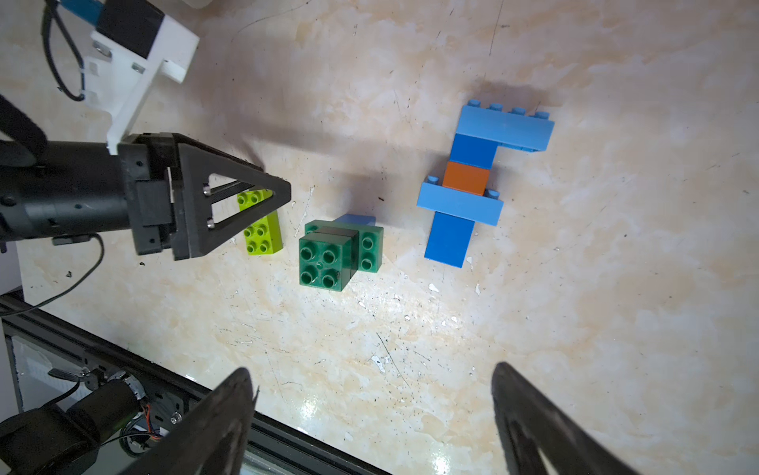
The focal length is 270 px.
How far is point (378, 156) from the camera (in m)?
0.25
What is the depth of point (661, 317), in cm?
21.8
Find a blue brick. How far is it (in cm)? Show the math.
Position in the image: (452, 202)
Edges: (419, 194), (500, 213)
Span in the image = sqrt((500 - 419)^2 + (213 - 194)^2) = 83 px
Actual span: about 6.3 cm
Distance from the camera = focal length * actual span / span in the image = 270 * 6.3 / 83 = 20.5 cm
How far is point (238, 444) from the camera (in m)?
0.08
